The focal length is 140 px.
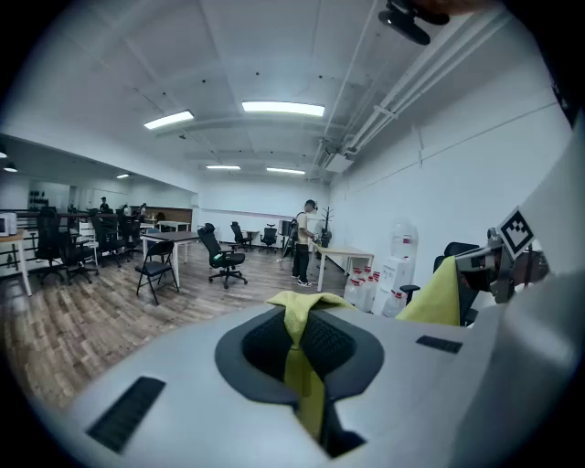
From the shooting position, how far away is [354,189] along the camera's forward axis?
3.366 meters

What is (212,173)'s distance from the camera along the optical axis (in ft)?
17.183

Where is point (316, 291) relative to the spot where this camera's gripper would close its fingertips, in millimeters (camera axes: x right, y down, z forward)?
(415, 1029, 2255)

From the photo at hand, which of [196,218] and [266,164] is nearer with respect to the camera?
[266,164]

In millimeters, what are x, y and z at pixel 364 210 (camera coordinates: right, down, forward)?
(1554, -464, 2804)

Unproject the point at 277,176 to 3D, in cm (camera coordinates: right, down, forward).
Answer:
(-66.1, -227.3, 542.6)

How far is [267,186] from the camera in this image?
543.6 centimetres

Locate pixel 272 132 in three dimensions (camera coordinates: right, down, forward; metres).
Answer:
(-0.523, -2.539, 3.024)

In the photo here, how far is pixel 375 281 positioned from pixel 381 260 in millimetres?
515

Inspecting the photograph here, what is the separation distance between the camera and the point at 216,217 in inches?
214.44

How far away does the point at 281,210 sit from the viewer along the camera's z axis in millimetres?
5561

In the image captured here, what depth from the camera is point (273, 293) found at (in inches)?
83.73

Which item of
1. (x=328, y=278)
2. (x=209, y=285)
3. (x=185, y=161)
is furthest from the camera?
(x=185, y=161)

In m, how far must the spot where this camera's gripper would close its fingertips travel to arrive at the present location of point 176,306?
2.083

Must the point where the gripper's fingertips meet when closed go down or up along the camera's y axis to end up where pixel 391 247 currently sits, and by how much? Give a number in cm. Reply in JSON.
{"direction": "down", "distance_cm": 14.7}

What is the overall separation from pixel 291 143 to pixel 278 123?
0.882 metres

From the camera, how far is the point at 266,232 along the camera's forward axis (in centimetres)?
539.9

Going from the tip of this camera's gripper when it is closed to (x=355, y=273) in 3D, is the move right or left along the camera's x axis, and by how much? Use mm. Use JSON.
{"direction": "right", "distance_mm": 974}

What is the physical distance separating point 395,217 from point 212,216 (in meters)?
6.240

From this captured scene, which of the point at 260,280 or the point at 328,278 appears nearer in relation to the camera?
the point at 260,280

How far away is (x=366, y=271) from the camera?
216.5cm

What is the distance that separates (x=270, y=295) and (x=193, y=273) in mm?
1661

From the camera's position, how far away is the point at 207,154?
4.084 meters

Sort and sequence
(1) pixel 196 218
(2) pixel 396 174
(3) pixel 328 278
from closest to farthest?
(2) pixel 396 174
(3) pixel 328 278
(1) pixel 196 218

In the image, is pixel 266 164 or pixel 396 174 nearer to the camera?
pixel 396 174

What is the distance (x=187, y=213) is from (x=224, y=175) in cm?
245.4

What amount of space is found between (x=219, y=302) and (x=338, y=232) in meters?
3.737
